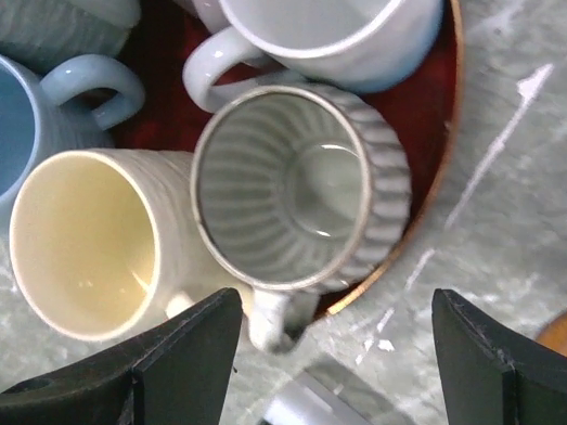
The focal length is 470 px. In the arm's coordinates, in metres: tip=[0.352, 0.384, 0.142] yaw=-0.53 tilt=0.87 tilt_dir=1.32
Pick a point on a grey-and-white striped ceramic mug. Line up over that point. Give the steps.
Grey-and-white striped ceramic mug: pixel (301, 180)
Going straight down, the gripper lands at: (412, 263)
Gap right in the picture ≈ -0.061 m
Gap up in the picture ≈ 0.047 m
Picture right, in the arm's axes = (cos(yaw), sin(yaw)) = (cos(-0.53), sin(-0.53)) = (0.863, -0.506)
Picture up, in the arm's axes = (-sin(yaw), cos(yaw)) = (0.506, 0.863)
Move = gap right × picture right + gap up × picture up = -0.061 × (0.863, -0.506) + 0.047 × (0.506, 0.863) = (-0.029, 0.071) m
Target = tip + move = (0.352, 0.384) + (-0.029, 0.071) = (0.323, 0.455) m
Length of the move = √((-0.029)² + 0.071²) = 0.077 m
Lined up already (within 0.02 m)? 0.077 ≥ 0.02, so no
